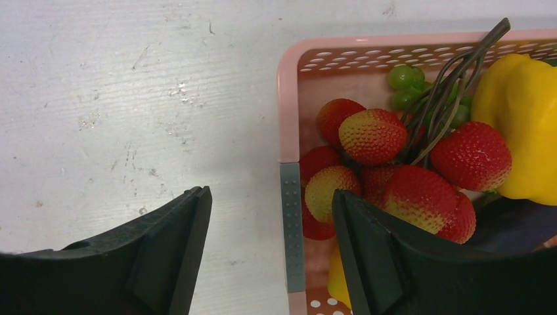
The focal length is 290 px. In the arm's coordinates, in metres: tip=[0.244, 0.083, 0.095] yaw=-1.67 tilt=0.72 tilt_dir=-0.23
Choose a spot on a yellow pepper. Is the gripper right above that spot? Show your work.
Yellow pepper: at (522, 111)
Spot straight below the gripper: (259, 161)
Offset right in the image ≈ 0.142 m
Offset up in the image ≈ 0.041 m
Image right, in the arm's axes = (cos(yaw), sin(yaw)) = (cos(-1.67), sin(-1.67)) = (-0.099, -0.995)
Image up, in the arm's axes = (-sin(yaw), cos(yaw)) = (0.995, -0.099)
Move = offset right · image right + offset up · image up = 0.142 · (-0.099, -0.995) + 0.041 · (0.995, -0.099) = (0.027, -0.145) m
Target = tip + move = (0.244, 0.083) + (0.027, -0.145) = (0.271, -0.062) m
Length of the move = √(0.027² + (-0.145)²) = 0.147 m
Lined up (within 0.02 m)? 0.147 ≥ 0.02, so no
